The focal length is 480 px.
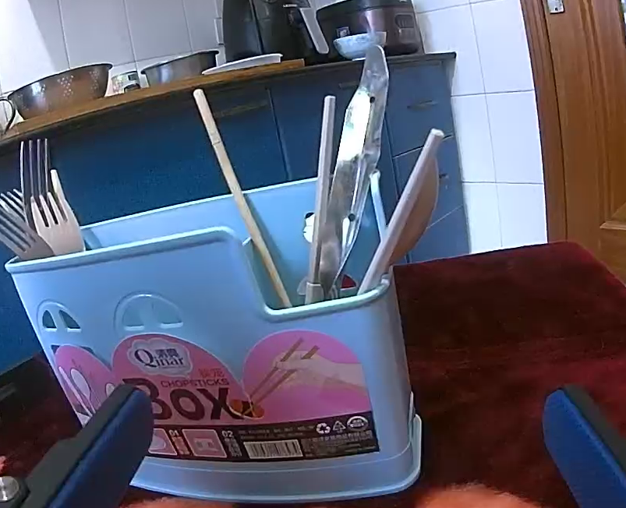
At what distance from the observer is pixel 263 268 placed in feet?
0.758

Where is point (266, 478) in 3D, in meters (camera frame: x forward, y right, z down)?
(0.213, -0.024, 0.108)

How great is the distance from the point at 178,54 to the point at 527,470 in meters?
1.398

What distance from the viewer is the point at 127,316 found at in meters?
0.192

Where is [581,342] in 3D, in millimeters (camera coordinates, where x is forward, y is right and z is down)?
(275, 175, 59)

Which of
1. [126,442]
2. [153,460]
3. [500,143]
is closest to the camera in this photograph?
[126,442]

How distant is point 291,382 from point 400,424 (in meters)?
0.054

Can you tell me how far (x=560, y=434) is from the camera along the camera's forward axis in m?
0.096

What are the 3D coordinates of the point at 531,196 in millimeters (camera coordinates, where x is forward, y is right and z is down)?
(1435, 707, -187)

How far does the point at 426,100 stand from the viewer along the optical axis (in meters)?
1.359

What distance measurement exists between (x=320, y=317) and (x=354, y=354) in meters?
0.021

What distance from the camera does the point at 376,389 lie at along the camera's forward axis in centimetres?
19.0

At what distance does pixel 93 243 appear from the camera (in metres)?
0.260

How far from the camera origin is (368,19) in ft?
4.228

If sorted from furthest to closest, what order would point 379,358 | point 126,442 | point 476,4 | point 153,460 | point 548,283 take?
point 476,4 → point 548,283 → point 153,460 → point 379,358 → point 126,442

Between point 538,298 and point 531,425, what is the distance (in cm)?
14.6

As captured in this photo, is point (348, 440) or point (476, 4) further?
point (476, 4)

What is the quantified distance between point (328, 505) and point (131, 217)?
7.16 inches

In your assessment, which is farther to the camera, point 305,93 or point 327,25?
point 327,25

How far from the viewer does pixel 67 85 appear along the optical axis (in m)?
0.738

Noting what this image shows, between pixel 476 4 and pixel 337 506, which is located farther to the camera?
pixel 476 4

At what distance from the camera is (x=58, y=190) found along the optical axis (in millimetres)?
249

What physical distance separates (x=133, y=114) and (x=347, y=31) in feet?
2.774
